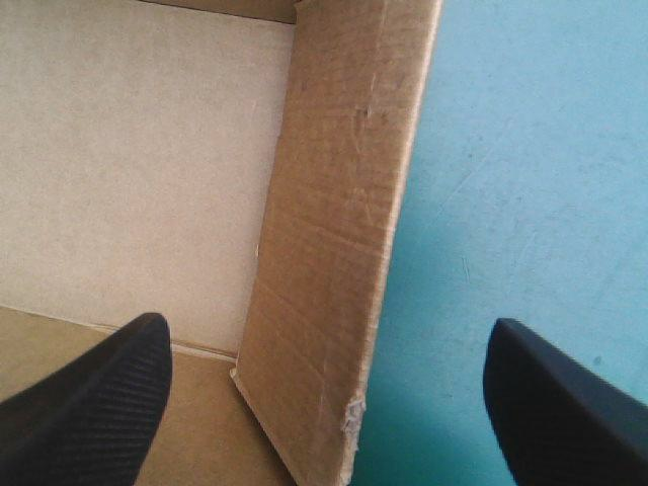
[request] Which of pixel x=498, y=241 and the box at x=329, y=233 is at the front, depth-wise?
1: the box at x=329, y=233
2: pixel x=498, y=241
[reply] 1: the box at x=329, y=233
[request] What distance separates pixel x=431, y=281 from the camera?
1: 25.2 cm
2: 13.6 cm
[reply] 1: 25.2 cm
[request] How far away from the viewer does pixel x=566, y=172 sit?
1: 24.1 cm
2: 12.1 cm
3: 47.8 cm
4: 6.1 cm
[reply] 1: 24.1 cm
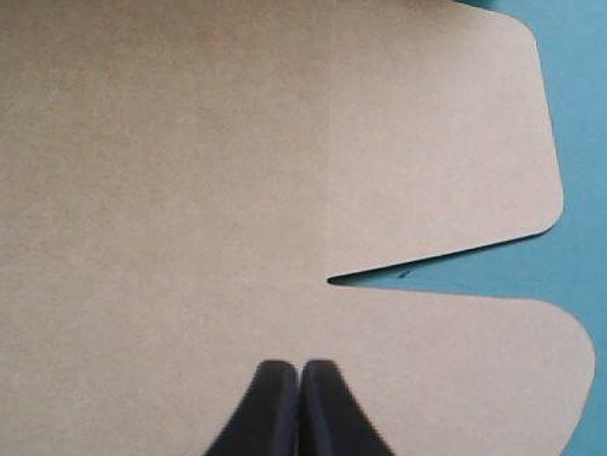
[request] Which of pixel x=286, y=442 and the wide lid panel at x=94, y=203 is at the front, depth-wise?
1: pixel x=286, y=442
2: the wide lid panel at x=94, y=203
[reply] 1: pixel x=286, y=442
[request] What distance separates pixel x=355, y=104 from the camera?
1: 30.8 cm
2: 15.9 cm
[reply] 1: 30.8 cm
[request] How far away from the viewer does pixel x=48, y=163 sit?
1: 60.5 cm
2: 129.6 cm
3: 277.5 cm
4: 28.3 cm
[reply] 4: 28.3 cm
